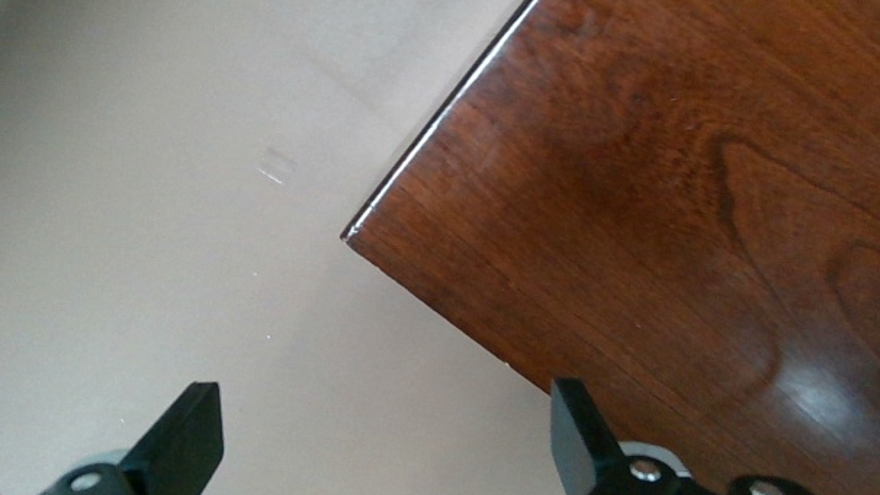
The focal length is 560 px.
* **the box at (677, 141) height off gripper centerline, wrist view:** 3.0 in up
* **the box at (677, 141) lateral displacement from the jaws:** 5.3 in right
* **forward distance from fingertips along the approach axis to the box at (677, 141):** 4.6 in
